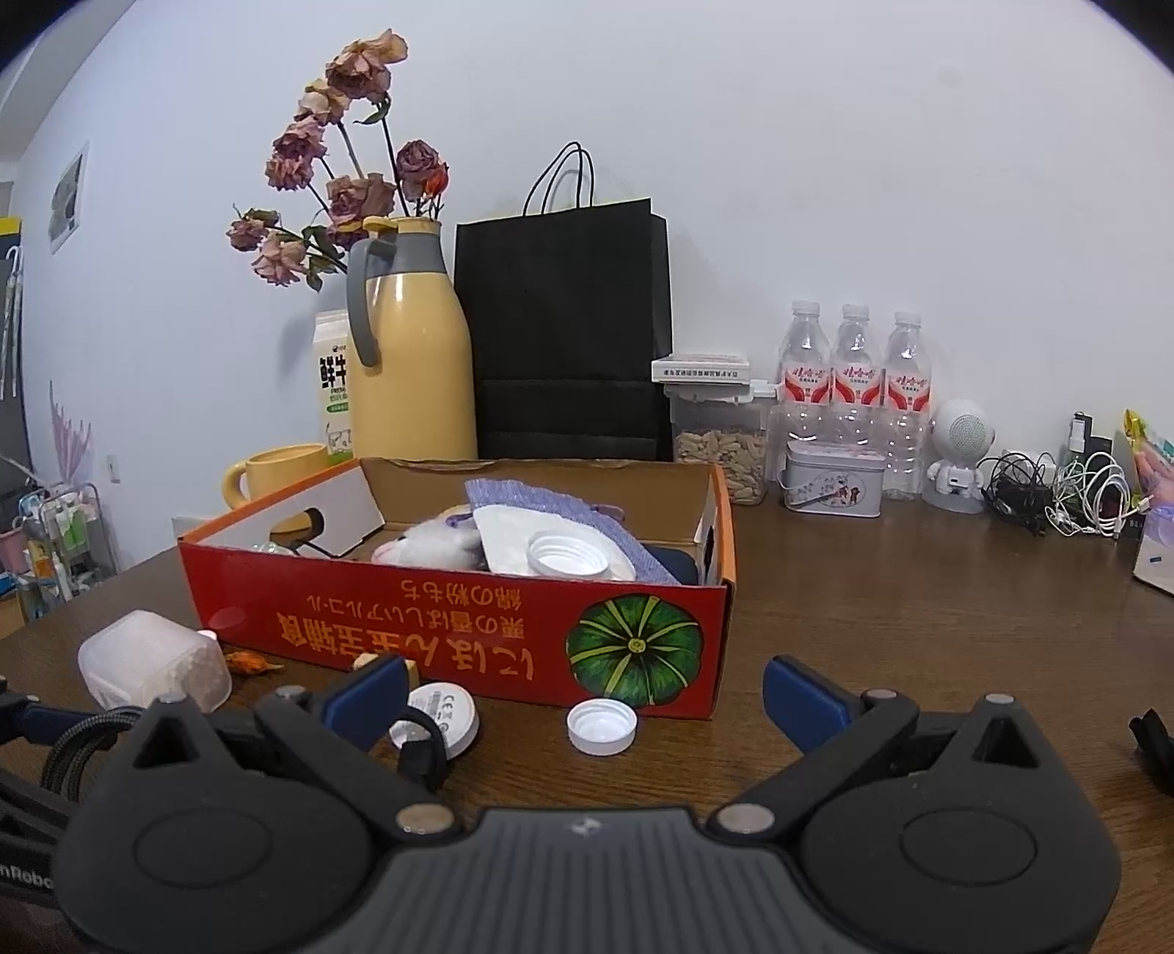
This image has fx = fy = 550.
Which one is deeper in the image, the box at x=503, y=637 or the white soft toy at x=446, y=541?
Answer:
The white soft toy is deeper.
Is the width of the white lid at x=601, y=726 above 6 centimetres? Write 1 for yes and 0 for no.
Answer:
0
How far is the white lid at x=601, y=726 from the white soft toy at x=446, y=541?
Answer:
Estimated: 13.1 centimetres.
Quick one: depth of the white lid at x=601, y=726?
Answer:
Roughly 22.4 centimetres from the viewpoint.
